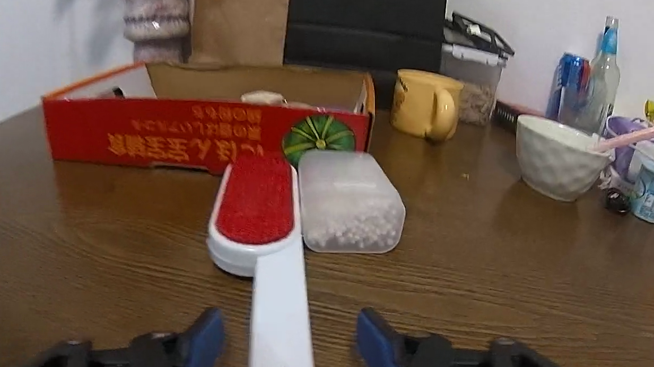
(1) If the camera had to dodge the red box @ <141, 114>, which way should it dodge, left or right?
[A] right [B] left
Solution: A
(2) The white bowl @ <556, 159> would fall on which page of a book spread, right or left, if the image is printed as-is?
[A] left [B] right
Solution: B
